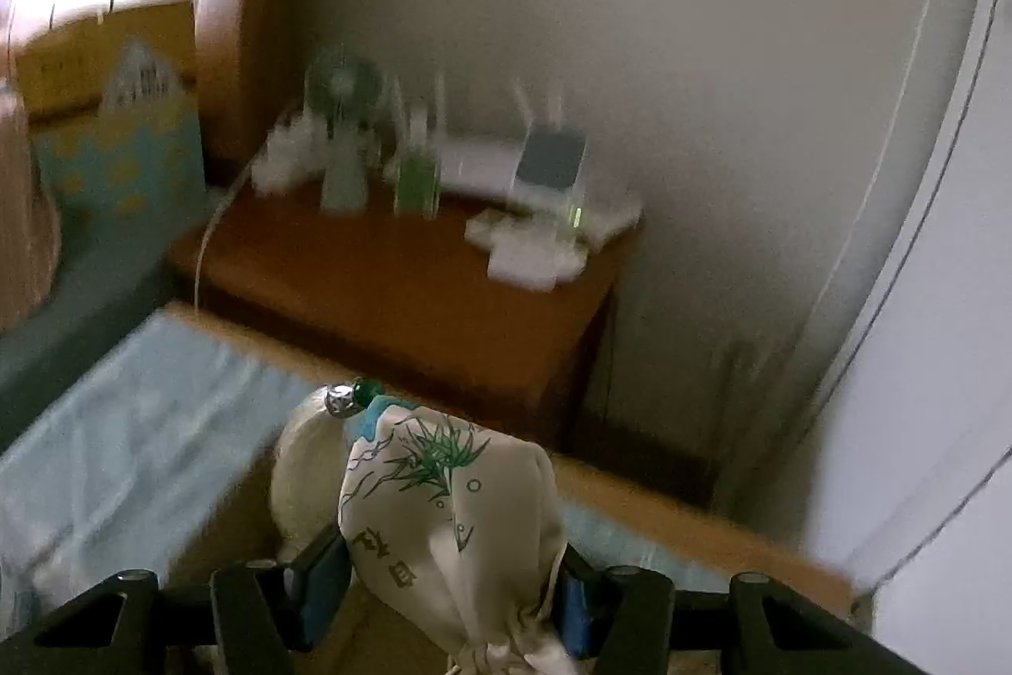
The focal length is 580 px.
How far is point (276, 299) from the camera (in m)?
0.57
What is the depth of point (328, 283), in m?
0.58
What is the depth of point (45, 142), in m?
0.58
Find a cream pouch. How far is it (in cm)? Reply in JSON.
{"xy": [458, 536], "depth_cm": 10.8}
